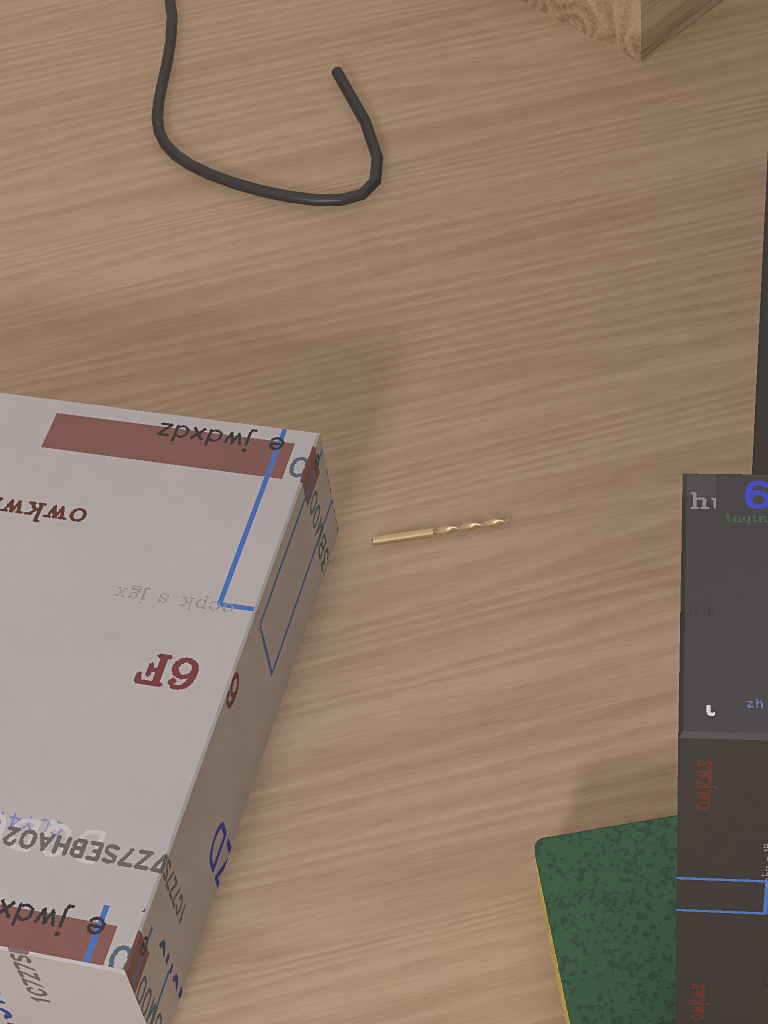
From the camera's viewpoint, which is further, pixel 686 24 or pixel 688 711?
pixel 686 24

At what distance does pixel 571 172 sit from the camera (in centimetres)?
86.5

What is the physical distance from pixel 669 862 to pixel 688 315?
0.835 feet

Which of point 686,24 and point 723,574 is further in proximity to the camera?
point 686,24

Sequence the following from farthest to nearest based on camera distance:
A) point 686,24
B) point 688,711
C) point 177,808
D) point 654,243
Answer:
point 686,24, point 654,243, point 177,808, point 688,711

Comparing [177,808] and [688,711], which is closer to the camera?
[688,711]

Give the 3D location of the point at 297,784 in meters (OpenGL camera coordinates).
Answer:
(-0.028, -0.088, -0.691)

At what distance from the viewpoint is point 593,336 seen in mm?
806

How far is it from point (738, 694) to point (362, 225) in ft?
1.76

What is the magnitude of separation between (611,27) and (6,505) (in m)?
0.36

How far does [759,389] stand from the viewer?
2.069 ft

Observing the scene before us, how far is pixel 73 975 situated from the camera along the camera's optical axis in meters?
0.60

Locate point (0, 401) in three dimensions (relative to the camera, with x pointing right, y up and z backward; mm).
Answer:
(-133, 38, -739)

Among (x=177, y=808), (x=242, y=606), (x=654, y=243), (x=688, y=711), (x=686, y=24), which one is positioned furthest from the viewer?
(x=686, y=24)

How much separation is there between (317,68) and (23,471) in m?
0.29

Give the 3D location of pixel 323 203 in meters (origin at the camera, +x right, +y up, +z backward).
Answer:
(-0.024, 0.125, -0.864)

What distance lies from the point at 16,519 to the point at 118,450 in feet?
0.14

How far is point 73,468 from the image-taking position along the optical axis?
0.72 metres

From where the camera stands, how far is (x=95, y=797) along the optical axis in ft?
2.07

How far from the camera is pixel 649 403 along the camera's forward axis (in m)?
0.78

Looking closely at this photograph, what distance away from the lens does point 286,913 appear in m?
0.66

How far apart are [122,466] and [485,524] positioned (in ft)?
0.42

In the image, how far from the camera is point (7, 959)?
606 mm
